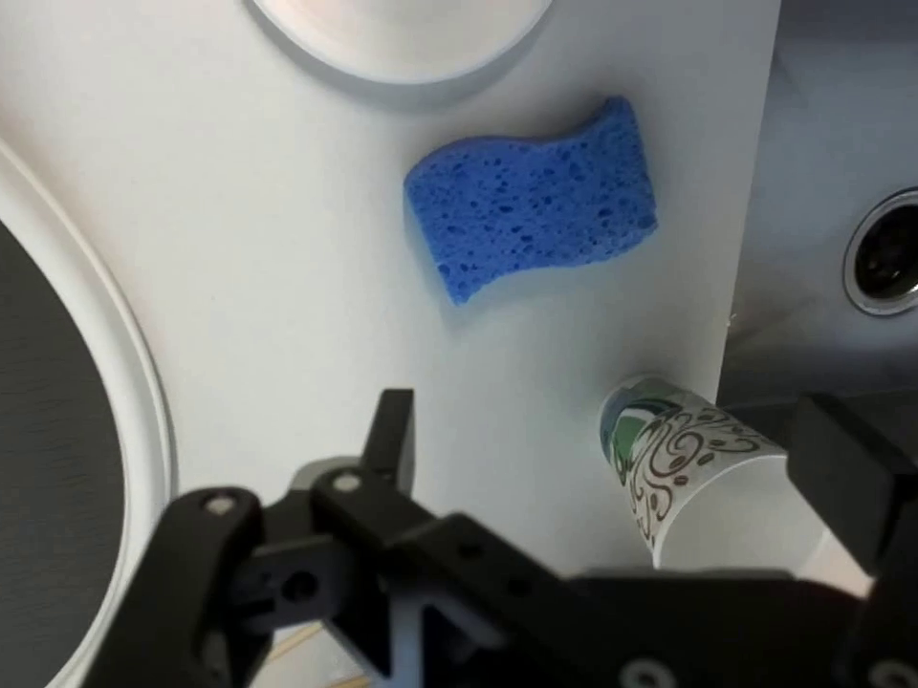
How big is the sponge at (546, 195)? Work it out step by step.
True size ≈ 11.1 cm
Edges: (423, 233), (645, 165)
Apparent size = √((645 - 423)² + (233 - 165)²) = 232 px
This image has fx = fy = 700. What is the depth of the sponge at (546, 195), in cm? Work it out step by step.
Distance from the camera = focal length · true size / apparent size = 700 · 11.1 / 232 = 33.5 cm
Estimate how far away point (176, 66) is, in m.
0.296
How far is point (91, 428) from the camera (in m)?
0.321
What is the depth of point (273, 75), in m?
0.305
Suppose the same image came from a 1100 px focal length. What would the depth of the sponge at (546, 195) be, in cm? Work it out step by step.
Distance from the camera = focal length · true size / apparent size = 1100 · 11.1 / 232 = 52.6 cm
